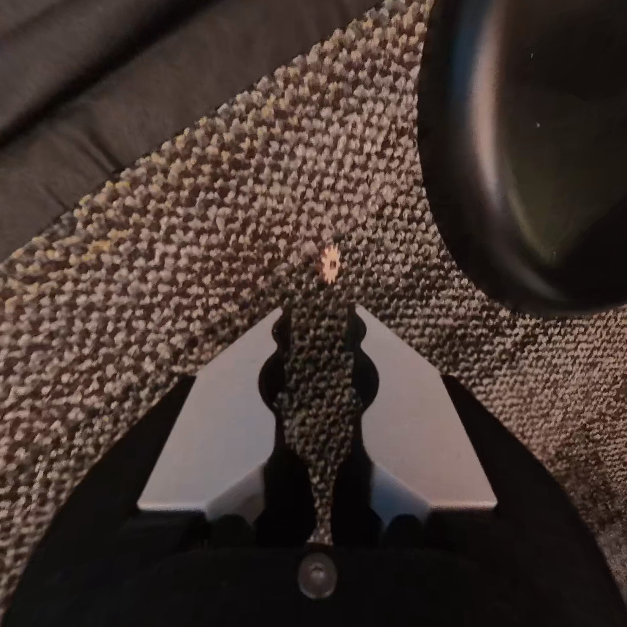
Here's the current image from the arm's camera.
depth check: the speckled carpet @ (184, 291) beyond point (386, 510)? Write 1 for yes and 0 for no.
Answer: 1
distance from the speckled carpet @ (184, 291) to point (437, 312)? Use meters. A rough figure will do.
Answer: Roughly 0.15 m
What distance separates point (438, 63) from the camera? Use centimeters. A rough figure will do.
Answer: Roughly 17 cm
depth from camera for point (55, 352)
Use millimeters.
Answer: Roughly 158 mm
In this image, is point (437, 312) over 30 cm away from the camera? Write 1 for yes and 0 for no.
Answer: 0
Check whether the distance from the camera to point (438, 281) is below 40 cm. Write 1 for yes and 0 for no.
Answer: 1
